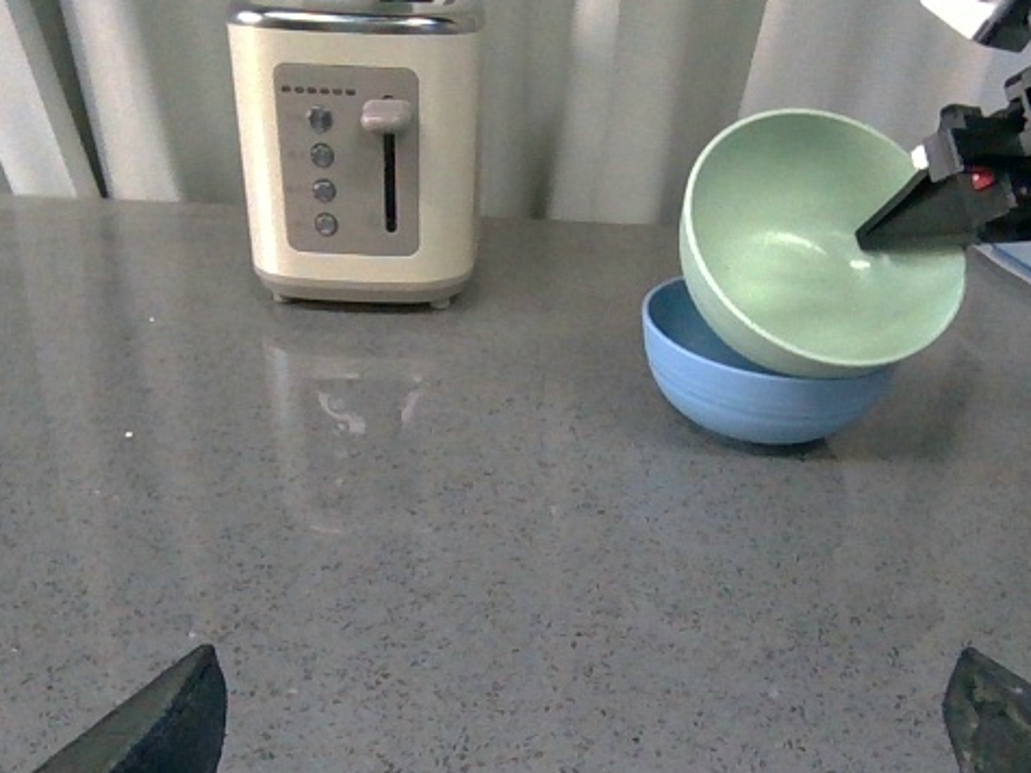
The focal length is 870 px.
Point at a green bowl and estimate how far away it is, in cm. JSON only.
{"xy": [784, 189], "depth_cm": 45.1}
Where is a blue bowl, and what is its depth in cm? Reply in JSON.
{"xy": [717, 387], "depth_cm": 41.0}
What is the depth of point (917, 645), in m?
0.32
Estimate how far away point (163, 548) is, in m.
0.36
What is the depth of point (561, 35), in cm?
72.9
